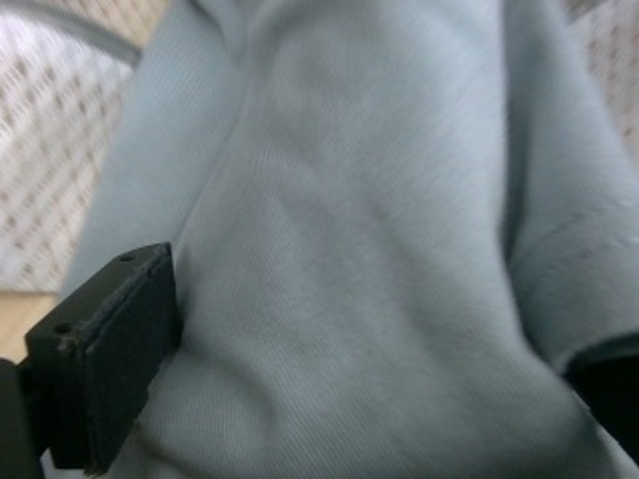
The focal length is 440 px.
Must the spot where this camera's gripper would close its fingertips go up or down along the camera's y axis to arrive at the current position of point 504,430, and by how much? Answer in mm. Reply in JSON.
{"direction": "down", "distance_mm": 23}

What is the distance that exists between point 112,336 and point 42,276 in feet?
0.25

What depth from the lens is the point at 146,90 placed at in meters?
0.11

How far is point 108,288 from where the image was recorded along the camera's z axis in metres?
0.07

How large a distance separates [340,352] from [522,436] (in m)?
0.03

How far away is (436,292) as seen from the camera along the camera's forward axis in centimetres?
7.3

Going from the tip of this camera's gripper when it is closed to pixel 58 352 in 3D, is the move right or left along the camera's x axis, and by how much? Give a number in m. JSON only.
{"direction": "left", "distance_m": 0.041}

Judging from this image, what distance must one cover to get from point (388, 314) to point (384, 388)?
12 millimetres

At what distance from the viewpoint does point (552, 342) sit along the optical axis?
3.06 inches

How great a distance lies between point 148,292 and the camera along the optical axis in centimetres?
7.4

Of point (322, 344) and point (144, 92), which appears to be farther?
point (144, 92)

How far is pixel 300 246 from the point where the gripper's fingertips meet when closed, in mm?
38

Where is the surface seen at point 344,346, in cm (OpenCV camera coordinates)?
(0.4, 1.8, 7.3)

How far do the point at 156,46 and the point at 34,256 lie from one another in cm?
6.9

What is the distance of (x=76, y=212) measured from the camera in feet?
0.42

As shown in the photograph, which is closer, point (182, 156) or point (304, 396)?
point (304, 396)

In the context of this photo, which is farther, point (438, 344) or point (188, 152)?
point (188, 152)

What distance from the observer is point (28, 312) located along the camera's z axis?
0.12 meters

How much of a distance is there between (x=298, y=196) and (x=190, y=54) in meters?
0.06

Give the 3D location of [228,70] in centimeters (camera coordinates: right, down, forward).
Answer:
(-2.3, -4.2, 10.7)

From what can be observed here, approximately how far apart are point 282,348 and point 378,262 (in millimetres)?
22

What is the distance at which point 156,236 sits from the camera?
3.99 inches

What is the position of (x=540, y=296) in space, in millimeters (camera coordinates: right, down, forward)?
(42, 11, 83)

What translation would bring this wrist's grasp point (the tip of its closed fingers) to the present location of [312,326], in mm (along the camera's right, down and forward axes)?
(-9, 7, -39)

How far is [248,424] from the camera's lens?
0.07m
